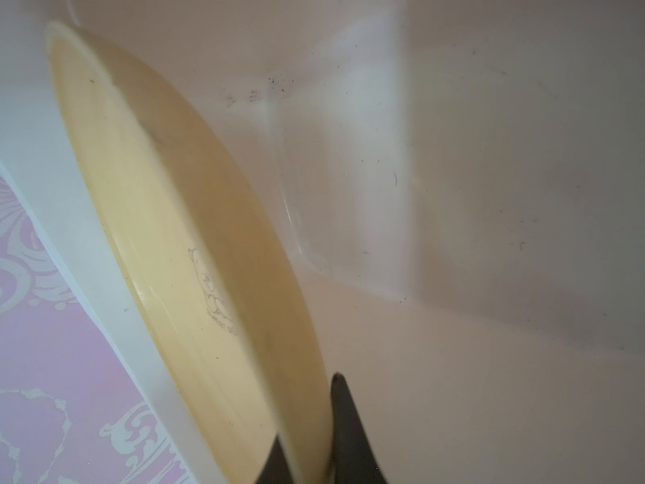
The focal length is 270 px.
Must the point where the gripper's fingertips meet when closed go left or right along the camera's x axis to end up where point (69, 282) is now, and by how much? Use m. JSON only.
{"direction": "left", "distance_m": 0.166}

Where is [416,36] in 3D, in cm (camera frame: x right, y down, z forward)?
(5.1, -10.5, 14.7)

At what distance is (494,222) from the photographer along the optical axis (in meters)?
0.16

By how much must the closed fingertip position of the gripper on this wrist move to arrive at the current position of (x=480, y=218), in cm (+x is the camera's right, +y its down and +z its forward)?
(9.9, -6.2, 7.2)

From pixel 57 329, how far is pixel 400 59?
309mm

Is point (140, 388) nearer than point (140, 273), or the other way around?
point (140, 273)

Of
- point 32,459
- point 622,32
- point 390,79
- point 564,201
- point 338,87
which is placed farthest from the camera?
point 32,459

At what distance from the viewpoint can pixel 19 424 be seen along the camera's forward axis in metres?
0.20

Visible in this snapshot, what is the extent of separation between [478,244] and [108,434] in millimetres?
345

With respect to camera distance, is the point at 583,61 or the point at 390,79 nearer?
the point at 583,61

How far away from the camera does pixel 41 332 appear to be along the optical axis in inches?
8.13

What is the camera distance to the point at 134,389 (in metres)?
0.26

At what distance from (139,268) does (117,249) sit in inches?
0.73

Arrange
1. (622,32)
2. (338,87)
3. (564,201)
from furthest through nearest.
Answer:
1. (338,87)
2. (564,201)
3. (622,32)

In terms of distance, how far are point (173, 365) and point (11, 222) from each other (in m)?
0.15

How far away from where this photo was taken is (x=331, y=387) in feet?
0.26

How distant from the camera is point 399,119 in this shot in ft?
0.56

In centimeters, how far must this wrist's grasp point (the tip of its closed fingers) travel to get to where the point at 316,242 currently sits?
18.3

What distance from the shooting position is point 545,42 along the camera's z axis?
119 millimetres

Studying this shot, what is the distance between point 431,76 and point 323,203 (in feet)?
0.40

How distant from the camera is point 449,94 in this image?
0.15 m

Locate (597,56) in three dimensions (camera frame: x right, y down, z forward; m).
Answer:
(0.113, -0.072, 0.112)

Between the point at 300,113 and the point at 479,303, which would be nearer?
the point at 479,303

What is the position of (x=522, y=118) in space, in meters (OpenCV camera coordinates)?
(0.099, -0.057, 0.135)

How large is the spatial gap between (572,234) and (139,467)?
40.0 cm

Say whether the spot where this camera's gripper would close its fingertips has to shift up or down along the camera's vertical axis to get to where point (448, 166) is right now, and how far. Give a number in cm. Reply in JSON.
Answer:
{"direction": "up", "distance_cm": 9.1}

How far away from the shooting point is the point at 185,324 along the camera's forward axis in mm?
164
